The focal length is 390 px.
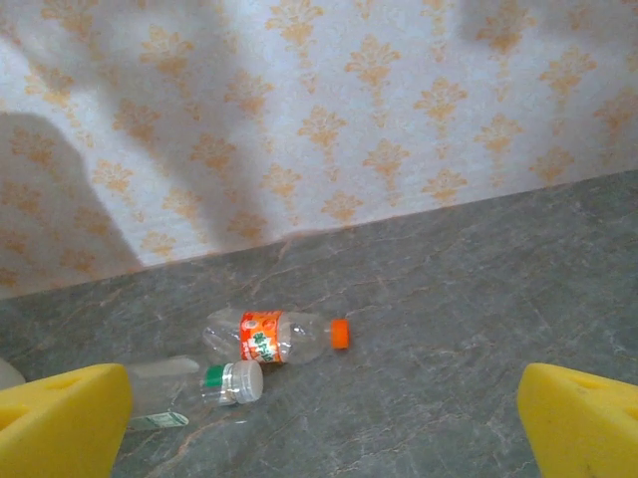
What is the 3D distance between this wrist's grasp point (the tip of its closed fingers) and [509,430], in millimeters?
316

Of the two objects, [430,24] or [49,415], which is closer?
[49,415]

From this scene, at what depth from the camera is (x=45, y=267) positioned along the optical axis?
61.8 cm

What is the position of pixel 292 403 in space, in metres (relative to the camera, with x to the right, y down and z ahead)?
(-0.031, 0.171, 0.395)

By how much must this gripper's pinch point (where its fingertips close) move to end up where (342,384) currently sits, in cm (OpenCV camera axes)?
(1.9, 11.7, 30.4)

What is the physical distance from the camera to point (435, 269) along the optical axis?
0.478 meters

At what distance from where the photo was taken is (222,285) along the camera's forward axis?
54.5 centimetres

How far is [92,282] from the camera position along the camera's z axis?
0.620m

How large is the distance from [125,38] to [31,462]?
0.446 m

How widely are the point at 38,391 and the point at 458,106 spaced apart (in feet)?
1.567

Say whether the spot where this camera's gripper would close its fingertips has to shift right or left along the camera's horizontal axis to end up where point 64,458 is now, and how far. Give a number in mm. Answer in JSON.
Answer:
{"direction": "left", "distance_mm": 48}

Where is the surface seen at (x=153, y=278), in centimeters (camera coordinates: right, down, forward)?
(-25.9, 6.5, 59.2)

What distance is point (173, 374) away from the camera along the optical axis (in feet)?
1.286

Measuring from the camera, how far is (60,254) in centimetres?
60.1

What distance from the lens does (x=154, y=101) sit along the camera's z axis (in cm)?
44.7

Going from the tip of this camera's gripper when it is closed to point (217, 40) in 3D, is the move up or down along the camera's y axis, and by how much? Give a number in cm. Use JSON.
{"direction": "up", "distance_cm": 24.0}

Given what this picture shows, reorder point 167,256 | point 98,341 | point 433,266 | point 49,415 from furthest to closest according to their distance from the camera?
1. point 167,256
2. point 98,341
3. point 433,266
4. point 49,415

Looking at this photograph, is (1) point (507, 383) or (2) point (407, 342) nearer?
(1) point (507, 383)

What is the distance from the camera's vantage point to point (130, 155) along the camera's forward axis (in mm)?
493

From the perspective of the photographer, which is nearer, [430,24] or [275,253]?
[430,24]

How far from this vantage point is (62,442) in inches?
2.78

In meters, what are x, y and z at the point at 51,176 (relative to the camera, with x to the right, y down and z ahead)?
(-0.359, -0.078, 0.510)

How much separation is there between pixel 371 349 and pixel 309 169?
0.239 meters

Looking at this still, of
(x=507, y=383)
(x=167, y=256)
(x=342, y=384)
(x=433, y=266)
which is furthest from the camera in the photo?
(x=167, y=256)

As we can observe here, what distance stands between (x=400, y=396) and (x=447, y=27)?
37.8 cm

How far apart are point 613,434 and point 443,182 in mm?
491

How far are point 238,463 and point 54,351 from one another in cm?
33.6
